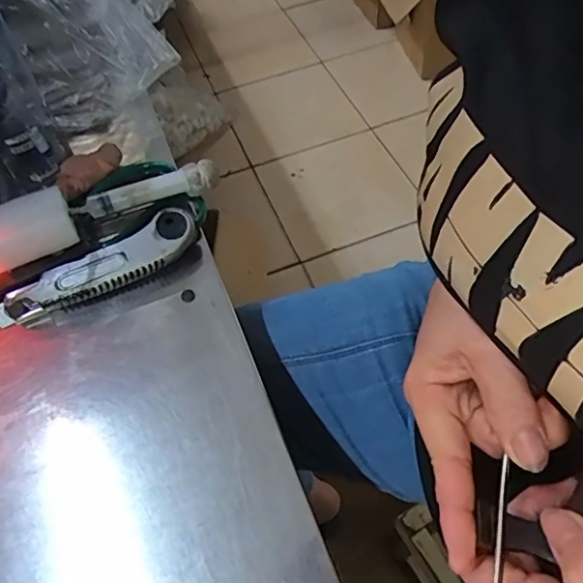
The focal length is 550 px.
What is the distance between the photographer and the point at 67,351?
0.398 meters

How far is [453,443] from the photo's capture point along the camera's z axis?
269 mm

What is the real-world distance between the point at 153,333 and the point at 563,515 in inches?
11.28

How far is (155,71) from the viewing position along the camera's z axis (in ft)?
1.776

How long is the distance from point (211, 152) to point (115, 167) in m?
1.347

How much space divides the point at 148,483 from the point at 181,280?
16.0 centimetres

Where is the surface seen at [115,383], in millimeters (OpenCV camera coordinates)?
(-121, 63, 383)

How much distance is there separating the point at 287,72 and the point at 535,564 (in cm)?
195.5

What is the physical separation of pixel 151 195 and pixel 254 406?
7.87 inches

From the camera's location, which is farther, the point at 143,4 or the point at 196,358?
the point at 143,4

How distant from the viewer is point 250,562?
1.026 ft

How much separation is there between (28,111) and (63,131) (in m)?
0.036

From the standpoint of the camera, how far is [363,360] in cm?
44.2

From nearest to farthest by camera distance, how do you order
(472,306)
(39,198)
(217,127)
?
1. (472,306)
2. (39,198)
3. (217,127)

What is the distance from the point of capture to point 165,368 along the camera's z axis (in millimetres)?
388

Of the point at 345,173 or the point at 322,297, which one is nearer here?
the point at 322,297

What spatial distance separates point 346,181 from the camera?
5.567 ft

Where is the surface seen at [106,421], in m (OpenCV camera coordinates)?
(-0.121, 0.085, 0.366)

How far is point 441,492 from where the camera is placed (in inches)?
10.25

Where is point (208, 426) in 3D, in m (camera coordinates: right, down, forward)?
(-0.054, 0.088, 0.361)

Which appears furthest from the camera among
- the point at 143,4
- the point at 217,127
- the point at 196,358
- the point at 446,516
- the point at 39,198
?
the point at 217,127

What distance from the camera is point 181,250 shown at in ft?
1.412

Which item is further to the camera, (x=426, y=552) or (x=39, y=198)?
(x=426, y=552)
